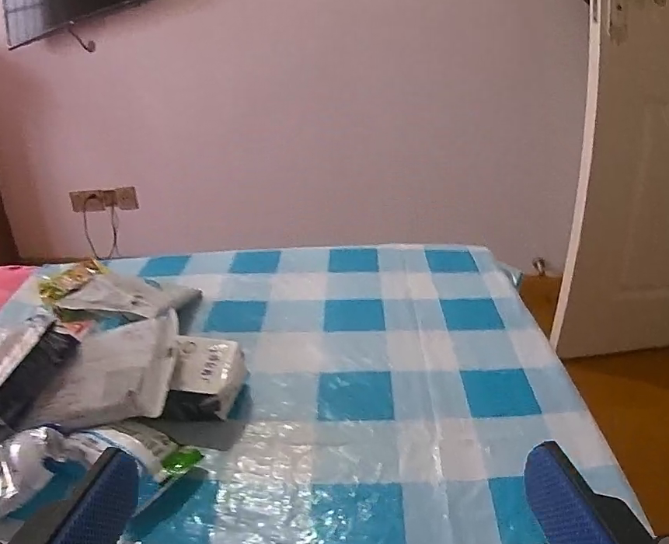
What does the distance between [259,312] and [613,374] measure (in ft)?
3.987

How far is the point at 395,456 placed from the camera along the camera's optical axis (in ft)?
0.978

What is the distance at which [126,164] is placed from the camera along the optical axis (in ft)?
5.518

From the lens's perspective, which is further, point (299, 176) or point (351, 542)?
point (299, 176)

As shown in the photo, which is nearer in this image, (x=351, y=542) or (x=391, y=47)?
(x=351, y=542)

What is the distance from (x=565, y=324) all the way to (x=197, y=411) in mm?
1141

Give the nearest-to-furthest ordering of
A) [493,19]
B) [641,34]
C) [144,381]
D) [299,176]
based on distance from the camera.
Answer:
[144,381], [641,34], [493,19], [299,176]

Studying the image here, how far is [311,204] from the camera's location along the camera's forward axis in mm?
1625

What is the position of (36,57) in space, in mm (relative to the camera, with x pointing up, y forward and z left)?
(897, 1518, 1191)

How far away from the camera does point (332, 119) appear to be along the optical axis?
147.1 centimetres

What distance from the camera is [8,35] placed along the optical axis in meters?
1.390

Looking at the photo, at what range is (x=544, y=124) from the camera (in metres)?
1.339

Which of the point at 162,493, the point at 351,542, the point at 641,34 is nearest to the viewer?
the point at 351,542

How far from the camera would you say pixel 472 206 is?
4.983 feet

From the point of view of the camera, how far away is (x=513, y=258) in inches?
61.86

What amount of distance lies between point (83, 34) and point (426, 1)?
121.5 centimetres

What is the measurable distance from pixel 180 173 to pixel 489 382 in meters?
1.536

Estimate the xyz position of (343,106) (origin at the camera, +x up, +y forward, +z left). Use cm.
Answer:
(51.9, 144.3, -2.6)

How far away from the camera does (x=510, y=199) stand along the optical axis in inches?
58.27

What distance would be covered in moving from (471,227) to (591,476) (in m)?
1.347

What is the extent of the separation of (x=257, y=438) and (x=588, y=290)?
3.640 feet

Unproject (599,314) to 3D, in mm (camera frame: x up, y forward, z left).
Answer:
(-104, 1188, -738)

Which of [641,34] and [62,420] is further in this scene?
[641,34]
